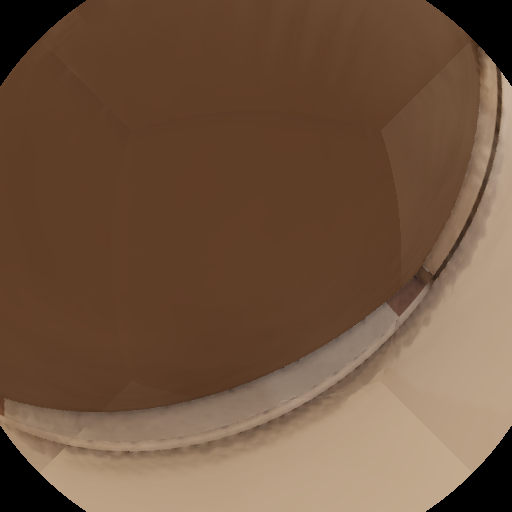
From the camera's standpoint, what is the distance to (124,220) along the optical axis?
0.116m

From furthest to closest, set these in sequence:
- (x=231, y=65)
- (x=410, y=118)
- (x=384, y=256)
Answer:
(x=384, y=256) > (x=410, y=118) > (x=231, y=65)

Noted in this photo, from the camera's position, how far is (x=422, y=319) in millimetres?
332

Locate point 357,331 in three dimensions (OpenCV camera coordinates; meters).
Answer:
(0.567, 0.422, 0.867)

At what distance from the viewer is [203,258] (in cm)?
17.4

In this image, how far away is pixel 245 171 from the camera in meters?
0.137

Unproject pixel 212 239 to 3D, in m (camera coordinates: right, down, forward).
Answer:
(-0.040, -0.015, 0.165)

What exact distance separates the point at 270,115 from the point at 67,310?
0.285 m

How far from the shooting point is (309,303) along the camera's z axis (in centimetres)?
35.3

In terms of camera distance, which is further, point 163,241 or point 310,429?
point 310,429

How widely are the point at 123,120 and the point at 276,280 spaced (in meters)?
0.240

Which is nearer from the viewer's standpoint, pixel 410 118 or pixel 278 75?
pixel 278 75

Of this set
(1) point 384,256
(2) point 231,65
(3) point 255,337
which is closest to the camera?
(2) point 231,65

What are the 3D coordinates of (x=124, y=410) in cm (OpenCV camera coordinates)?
(-57.2, 67.2, 45.3)

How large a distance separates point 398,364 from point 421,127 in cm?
40.6

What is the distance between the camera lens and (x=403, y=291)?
3.627 feet

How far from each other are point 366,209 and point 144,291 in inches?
12.34

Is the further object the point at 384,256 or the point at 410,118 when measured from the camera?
the point at 384,256

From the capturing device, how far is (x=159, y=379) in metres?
0.321

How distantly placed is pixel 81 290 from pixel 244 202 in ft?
0.616

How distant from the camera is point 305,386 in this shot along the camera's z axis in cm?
65.7

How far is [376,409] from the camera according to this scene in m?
0.102

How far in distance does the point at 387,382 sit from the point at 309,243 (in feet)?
0.711
